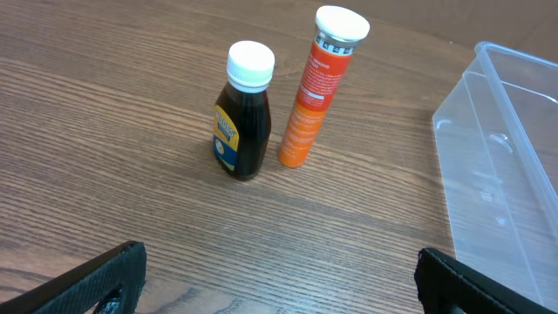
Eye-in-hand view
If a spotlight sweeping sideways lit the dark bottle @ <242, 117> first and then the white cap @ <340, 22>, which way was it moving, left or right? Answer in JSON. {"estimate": "right"}
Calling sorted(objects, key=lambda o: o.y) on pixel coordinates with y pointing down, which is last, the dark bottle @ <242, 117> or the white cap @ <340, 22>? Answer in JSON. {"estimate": "the dark bottle"}
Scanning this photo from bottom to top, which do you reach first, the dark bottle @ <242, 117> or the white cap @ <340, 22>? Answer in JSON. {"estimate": "the dark bottle"}
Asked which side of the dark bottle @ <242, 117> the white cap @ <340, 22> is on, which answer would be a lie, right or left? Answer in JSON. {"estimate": "left"}
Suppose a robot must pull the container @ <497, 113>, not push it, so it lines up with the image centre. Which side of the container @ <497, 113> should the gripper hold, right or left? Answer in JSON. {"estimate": "left"}
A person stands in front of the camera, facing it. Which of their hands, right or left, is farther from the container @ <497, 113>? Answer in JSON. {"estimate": "right"}
